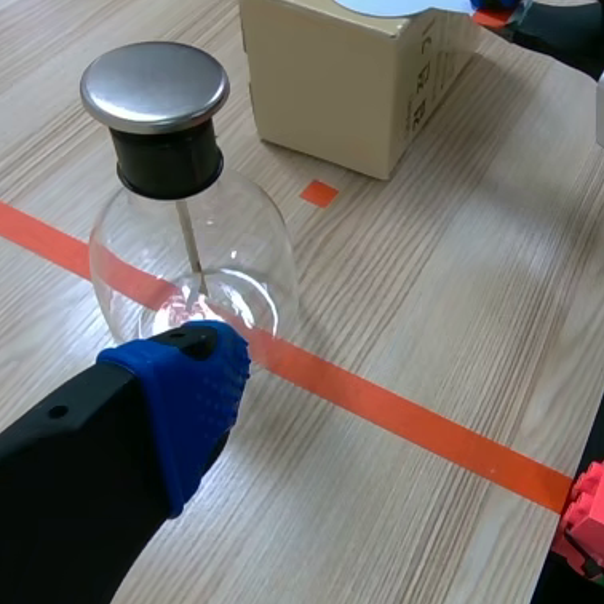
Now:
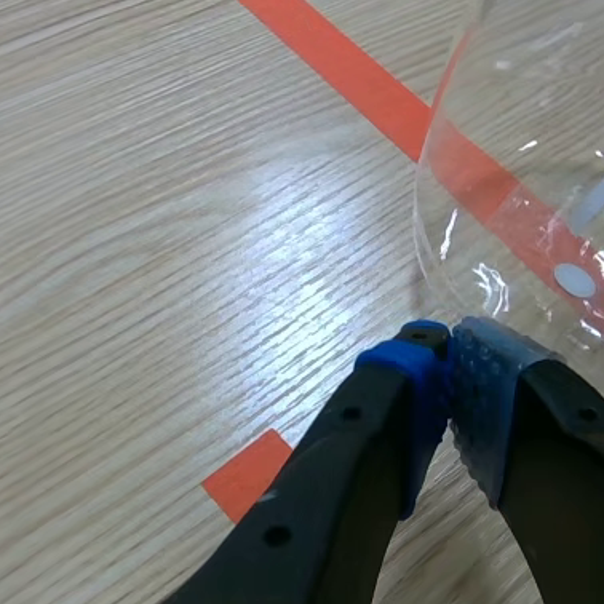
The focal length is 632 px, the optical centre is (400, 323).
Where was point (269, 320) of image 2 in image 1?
hidden
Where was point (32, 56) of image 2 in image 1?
out of view
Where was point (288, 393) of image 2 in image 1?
hidden
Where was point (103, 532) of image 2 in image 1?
hidden
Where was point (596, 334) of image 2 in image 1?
hidden
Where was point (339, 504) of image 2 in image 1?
on the gripper
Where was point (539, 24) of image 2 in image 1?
hidden
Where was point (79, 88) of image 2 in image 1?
out of view
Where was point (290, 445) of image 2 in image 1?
hidden
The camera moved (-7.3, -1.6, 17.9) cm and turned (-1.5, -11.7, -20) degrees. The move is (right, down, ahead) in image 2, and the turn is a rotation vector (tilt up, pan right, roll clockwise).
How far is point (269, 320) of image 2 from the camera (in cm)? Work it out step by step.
Same point in image 1: hidden, so can't triangulate
Depth ≈ 16.2 cm
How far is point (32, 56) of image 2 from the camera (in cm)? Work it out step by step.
Same point in image 1: out of view, so can't triangulate
Depth ≈ 20.5 cm
